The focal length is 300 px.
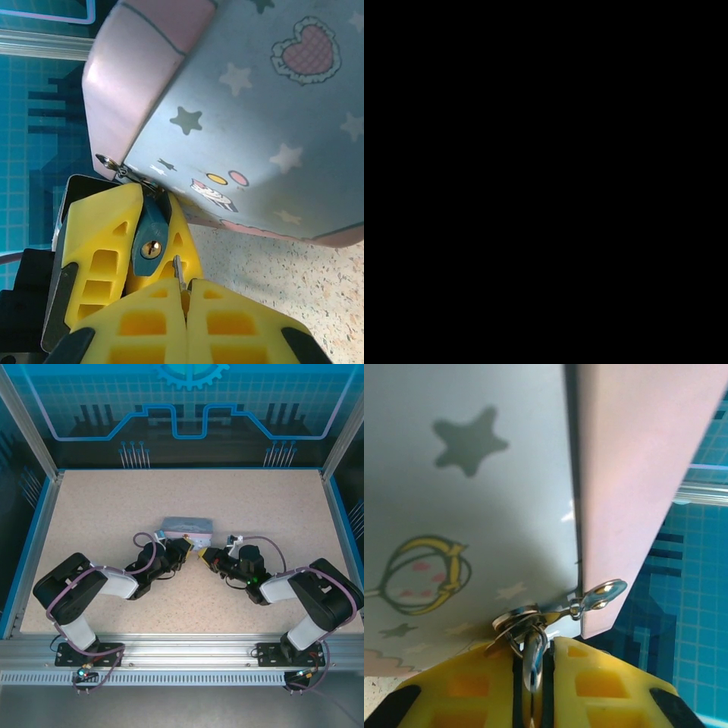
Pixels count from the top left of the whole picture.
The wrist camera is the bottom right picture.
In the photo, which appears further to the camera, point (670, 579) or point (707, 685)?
point (670, 579)

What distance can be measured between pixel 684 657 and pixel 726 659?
0.080 meters

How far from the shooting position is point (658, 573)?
2.345 feet

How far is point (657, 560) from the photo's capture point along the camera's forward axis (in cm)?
72.7

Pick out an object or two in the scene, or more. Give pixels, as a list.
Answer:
- hasp [598,595]
- tin [423,501]

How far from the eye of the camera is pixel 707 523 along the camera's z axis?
741mm

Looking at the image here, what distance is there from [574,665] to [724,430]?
26.19 inches

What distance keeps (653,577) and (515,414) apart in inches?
29.18

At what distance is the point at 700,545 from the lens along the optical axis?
2.376ft

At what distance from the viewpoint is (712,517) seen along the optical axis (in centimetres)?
74.5

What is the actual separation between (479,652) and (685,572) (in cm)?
71.7

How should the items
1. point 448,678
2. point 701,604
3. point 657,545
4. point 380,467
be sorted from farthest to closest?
point 657,545, point 701,604, point 448,678, point 380,467

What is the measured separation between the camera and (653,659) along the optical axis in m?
0.651

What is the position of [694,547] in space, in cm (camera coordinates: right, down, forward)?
(35.5, 0.3, 72.6)

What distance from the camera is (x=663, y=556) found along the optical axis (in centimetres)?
72.7

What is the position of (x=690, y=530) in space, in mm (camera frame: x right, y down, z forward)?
(353, -38, 741)

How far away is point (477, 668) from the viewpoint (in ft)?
0.233

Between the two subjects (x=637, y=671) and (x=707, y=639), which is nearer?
(x=637, y=671)
